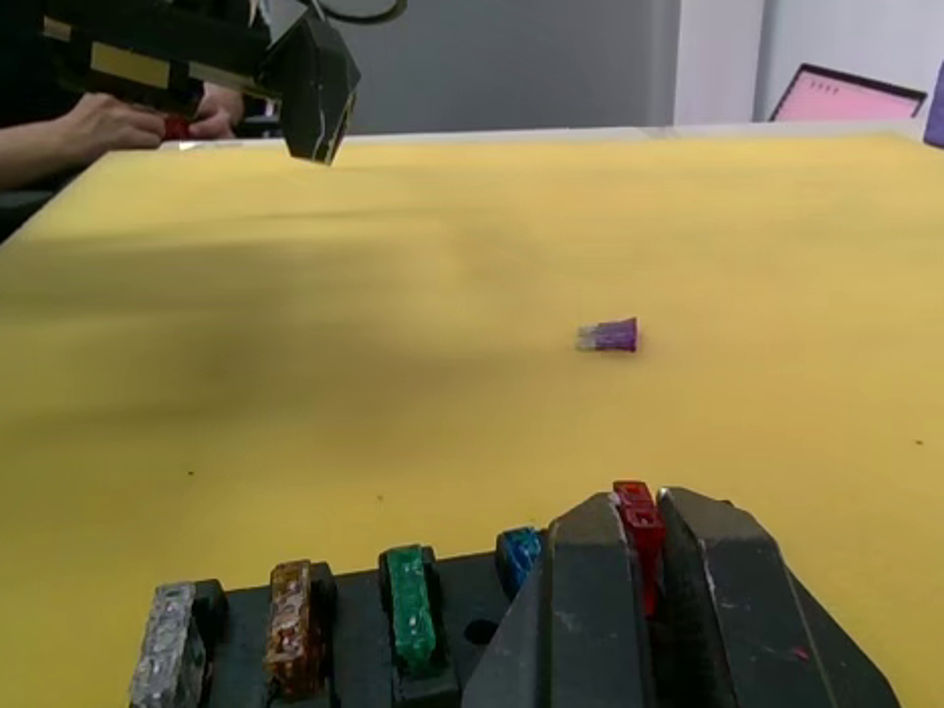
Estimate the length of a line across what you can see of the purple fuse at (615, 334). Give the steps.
Actual size ≈ 1.8 cm
Edge pixels: (577, 334), (638, 334)
Apparent size = 638 − 577 = 61 px
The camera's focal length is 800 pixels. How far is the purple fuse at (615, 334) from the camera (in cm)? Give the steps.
Distance = focal length × actual size / apparent size = 800 × 1.8 / 61 = 23.6 cm
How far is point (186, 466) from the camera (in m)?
0.175
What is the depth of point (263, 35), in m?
0.208
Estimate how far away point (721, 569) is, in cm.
7.6
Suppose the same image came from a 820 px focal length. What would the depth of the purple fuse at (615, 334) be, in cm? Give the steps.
Distance = focal length × actual size / apparent size = 820 × 1.8 / 61 = 24.2 cm
